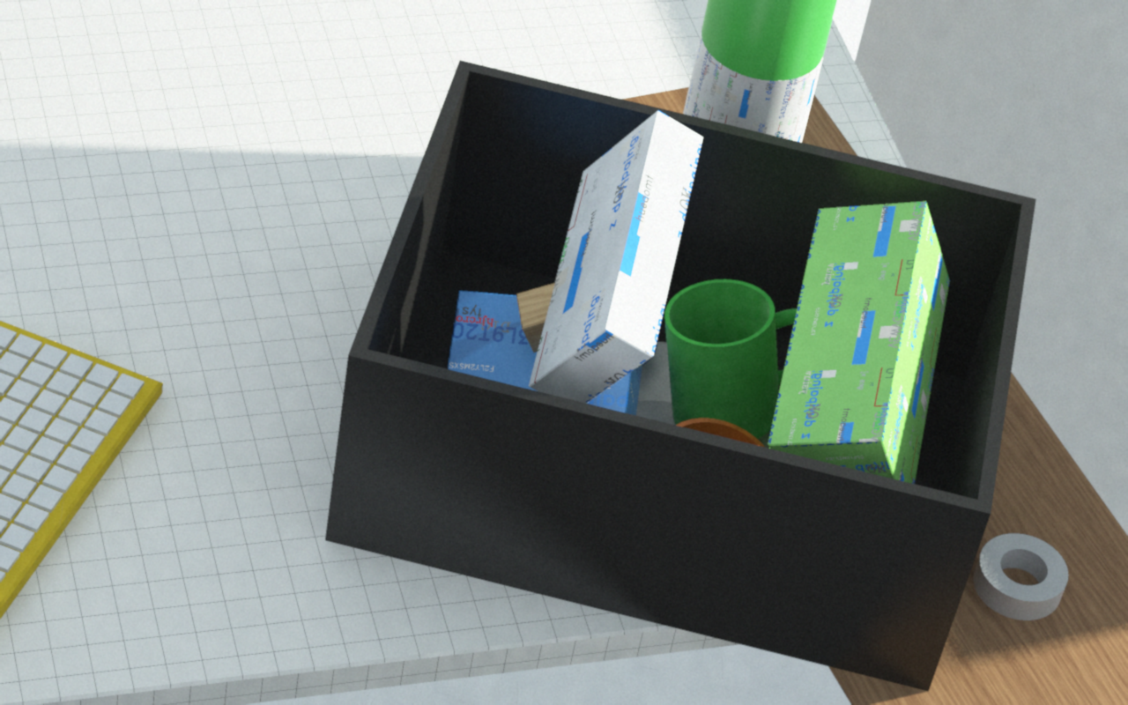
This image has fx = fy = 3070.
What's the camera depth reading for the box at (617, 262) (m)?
1.89
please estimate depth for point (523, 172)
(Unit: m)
2.12
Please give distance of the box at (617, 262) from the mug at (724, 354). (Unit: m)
0.13
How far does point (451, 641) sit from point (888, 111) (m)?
1.47
